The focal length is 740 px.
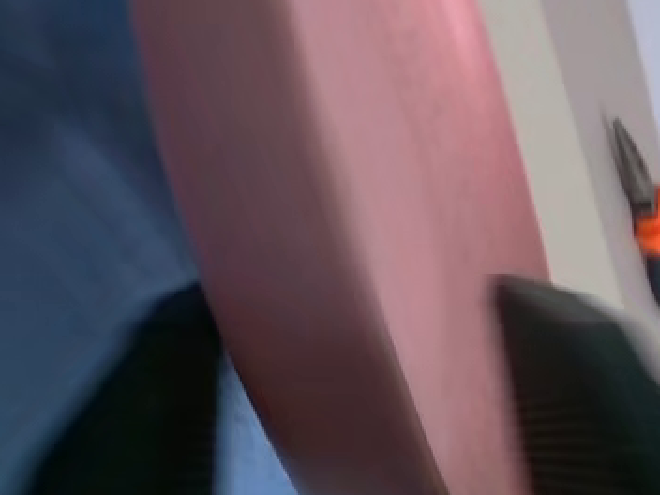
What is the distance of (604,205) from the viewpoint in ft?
1.421

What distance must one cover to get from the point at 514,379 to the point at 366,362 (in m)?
0.029

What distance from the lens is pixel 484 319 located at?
9.8 cm

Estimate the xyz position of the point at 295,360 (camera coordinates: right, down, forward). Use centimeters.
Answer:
(-0.3, 1.0, 6.8)

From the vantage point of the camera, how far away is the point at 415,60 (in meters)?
0.195

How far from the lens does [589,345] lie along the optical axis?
8.0cm

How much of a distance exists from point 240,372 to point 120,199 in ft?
0.233

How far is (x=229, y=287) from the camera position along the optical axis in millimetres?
69

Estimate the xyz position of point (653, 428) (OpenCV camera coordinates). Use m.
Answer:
(0.030, 0.017, 0.069)

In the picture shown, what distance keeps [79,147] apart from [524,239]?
0.137 m

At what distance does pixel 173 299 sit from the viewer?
0.288 ft

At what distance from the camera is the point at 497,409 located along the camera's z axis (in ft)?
0.274

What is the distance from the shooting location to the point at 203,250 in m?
0.069

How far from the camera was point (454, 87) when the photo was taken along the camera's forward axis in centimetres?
21.1

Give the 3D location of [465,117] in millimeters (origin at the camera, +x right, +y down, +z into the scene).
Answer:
(39, -38, 215)
